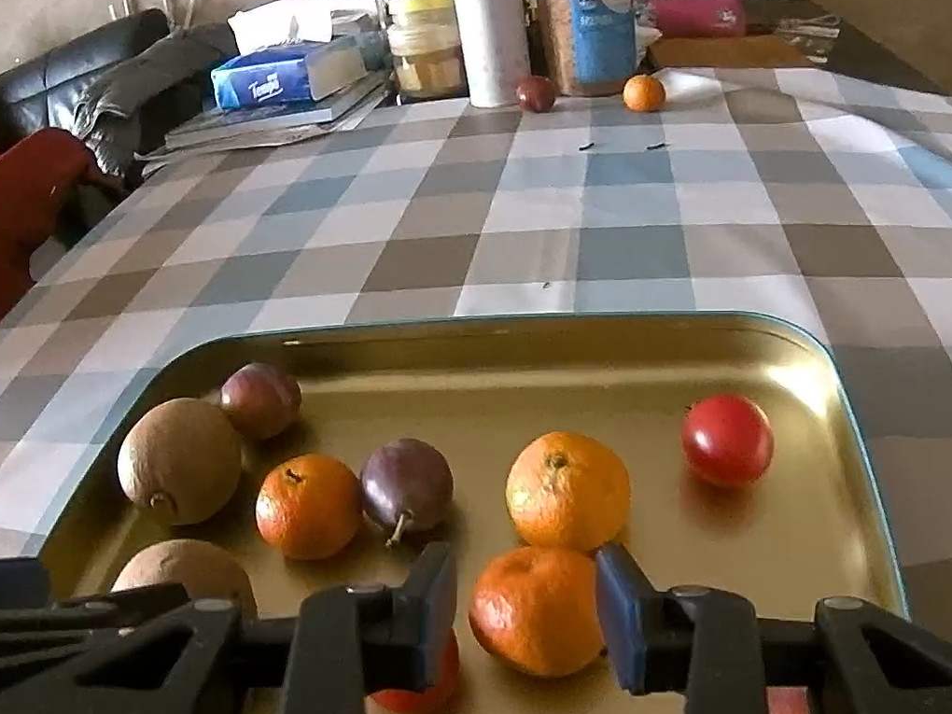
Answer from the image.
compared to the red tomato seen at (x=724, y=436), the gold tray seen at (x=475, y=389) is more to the left in this shot.
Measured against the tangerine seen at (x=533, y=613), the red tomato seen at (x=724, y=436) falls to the right in the image.
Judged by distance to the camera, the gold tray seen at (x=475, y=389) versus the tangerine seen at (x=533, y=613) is farther.
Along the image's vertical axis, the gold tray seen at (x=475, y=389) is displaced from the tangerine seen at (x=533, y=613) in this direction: up.
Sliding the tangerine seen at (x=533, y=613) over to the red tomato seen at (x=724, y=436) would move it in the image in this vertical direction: up.
